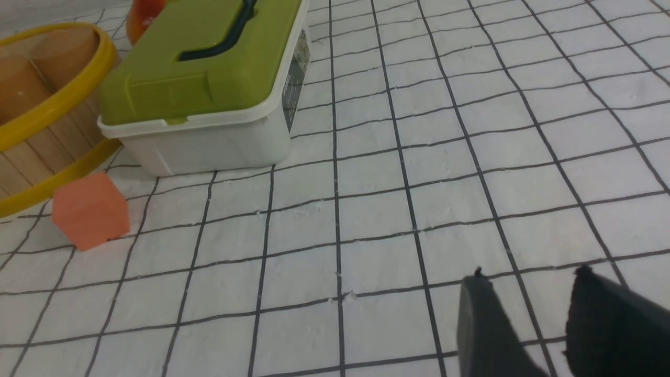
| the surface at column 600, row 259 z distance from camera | 25.9 cm |
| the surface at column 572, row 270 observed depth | 25.8 cm |
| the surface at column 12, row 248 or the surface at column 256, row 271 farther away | the surface at column 12, row 248 |
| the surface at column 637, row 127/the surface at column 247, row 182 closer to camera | the surface at column 637, row 127 |
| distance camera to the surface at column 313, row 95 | 44.6 cm |
